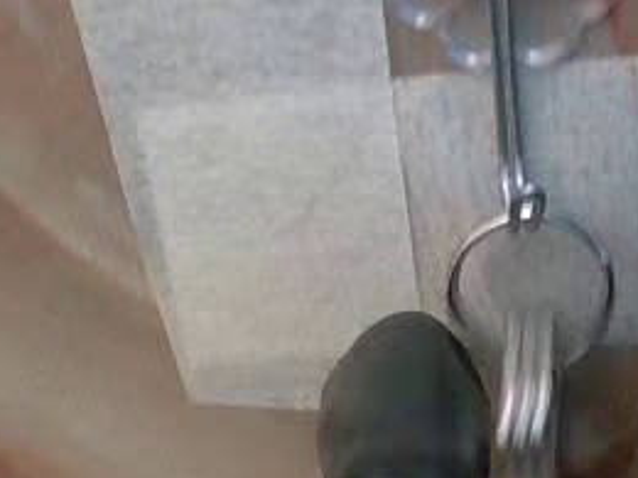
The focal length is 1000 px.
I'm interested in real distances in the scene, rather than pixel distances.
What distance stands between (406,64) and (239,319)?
1.55 inches

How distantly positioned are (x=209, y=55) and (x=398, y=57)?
2.0cm

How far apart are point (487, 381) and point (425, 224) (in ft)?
0.07

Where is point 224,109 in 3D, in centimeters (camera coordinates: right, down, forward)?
(-0.9, -1.3, 11.0)

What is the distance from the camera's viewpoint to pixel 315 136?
10.8 cm

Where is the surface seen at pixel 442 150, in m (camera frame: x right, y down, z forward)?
(0.013, -0.009, 0.104)

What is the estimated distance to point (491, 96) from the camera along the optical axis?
0.329ft

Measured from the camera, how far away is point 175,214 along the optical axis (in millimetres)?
119

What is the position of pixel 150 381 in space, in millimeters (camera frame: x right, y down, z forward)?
(-21, 19, 134)

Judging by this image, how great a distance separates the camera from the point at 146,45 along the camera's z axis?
0.11 meters

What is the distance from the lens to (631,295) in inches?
4.14

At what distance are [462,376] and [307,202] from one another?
0.03m

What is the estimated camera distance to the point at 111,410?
139 mm

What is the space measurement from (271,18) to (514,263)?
3.5 centimetres

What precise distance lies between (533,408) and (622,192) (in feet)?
0.08

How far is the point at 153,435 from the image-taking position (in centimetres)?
13.9

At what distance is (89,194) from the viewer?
0.399ft

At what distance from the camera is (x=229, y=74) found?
10.8 centimetres
